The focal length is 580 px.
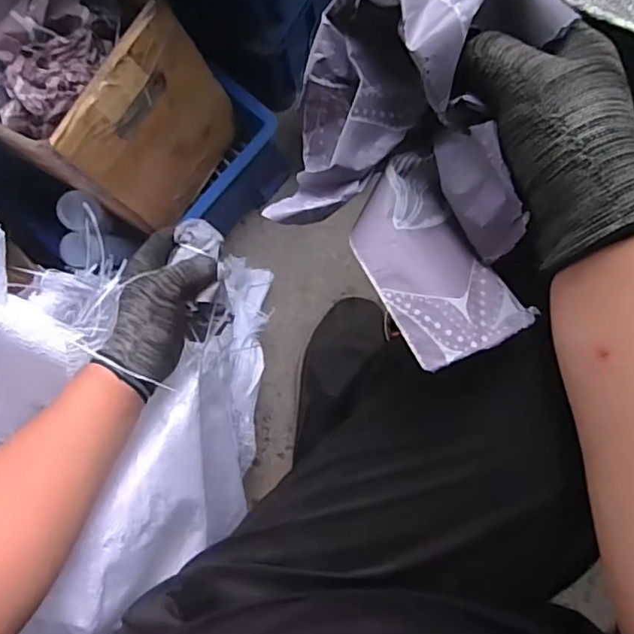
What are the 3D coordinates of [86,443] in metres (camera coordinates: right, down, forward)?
(-0.182, 0.100, 0.454)

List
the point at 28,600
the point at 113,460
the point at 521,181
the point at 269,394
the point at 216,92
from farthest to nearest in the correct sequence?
1. the point at 269,394
2. the point at 216,92
3. the point at 113,460
4. the point at 28,600
5. the point at 521,181

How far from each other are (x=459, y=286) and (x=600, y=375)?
3.40 inches

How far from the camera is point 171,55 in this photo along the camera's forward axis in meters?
0.599

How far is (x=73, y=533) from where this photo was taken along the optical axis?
1.446ft

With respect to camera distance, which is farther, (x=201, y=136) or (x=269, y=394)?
(x=269, y=394)

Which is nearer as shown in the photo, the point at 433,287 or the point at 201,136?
the point at 433,287

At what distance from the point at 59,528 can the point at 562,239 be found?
0.394 metres

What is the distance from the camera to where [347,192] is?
1.064 feet

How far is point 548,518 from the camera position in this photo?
1.057ft

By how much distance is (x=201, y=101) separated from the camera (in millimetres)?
660

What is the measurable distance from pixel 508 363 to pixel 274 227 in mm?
549

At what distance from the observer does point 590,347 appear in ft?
0.885

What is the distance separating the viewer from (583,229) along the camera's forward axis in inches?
10.49

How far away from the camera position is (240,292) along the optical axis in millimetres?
775

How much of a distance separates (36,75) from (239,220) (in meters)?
0.325

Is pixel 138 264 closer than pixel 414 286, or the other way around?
pixel 414 286

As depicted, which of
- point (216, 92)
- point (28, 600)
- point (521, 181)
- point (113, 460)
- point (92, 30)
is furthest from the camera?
point (216, 92)

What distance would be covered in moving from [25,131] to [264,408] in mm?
443

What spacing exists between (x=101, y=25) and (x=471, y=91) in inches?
18.19

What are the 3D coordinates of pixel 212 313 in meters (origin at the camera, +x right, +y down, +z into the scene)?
(-0.100, -0.003, 0.550)

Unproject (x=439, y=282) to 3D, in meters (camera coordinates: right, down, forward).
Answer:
(0.067, -0.019, 0.314)

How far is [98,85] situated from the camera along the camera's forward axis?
0.556 meters
